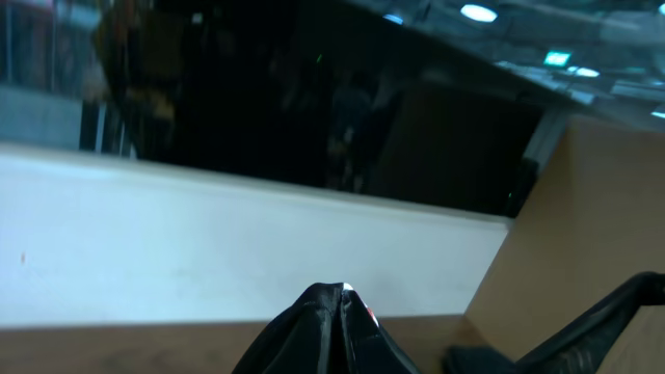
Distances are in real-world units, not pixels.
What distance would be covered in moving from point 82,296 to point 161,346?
0.197 metres

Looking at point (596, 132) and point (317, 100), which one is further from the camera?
point (596, 132)

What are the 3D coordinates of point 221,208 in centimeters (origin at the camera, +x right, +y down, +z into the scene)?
(-24.8, 4.5, 73.8)

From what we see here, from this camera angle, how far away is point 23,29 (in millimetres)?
557

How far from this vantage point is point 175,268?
0.759 m

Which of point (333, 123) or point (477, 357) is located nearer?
point (333, 123)

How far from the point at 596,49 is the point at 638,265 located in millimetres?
645

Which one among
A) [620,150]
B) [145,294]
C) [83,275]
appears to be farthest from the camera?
[620,150]

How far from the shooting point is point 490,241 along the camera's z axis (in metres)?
1.115

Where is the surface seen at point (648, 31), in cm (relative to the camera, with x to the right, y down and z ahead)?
(97.2, -48.3, 103.8)

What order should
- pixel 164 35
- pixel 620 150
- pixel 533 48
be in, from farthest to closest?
pixel 533 48, pixel 620 150, pixel 164 35

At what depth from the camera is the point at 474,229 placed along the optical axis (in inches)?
41.78

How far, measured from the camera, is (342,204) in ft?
2.785

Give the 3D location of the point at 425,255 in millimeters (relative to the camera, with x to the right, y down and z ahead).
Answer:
(275, 205, 1029)

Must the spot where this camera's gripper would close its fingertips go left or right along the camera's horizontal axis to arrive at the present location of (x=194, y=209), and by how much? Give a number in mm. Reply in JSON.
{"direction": "left", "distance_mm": 299}

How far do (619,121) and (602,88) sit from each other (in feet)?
0.413

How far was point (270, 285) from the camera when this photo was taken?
2.864 feet

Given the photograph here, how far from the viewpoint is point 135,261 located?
0.719 meters

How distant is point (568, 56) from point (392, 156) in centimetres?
62.3

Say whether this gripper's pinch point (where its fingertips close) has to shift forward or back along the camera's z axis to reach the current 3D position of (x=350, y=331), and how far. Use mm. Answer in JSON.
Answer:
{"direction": "back", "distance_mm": 28}

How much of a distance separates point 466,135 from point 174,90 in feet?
2.499

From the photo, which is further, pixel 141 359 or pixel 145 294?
pixel 145 294

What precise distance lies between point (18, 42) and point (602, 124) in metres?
1.317

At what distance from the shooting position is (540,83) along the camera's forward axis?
39.06 inches

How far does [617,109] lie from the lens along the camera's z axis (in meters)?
1.057

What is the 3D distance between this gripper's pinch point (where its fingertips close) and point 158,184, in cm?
67.8

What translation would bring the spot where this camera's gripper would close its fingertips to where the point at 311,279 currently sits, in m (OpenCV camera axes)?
(-0.064, 0.216, 0.817)
